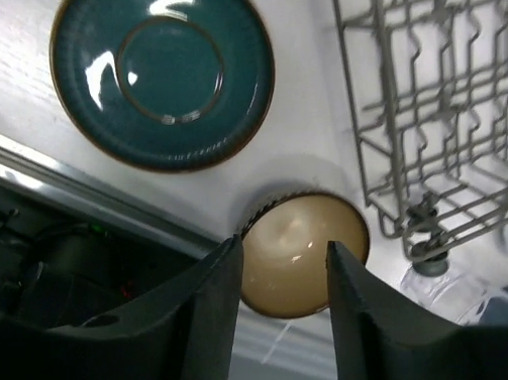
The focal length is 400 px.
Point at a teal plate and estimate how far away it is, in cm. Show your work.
Position in the image: (163, 59)
Endpoints: (51, 63), (273, 63)
Span in the image = 273 - 51 = 222 px
Physical span ≈ 13.7 cm
Distance = focal length * physical span / span in the image = 400 * 13.7 / 222 = 24.7 cm
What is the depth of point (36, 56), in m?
0.240
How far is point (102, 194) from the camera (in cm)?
28.8
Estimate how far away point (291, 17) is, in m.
0.281
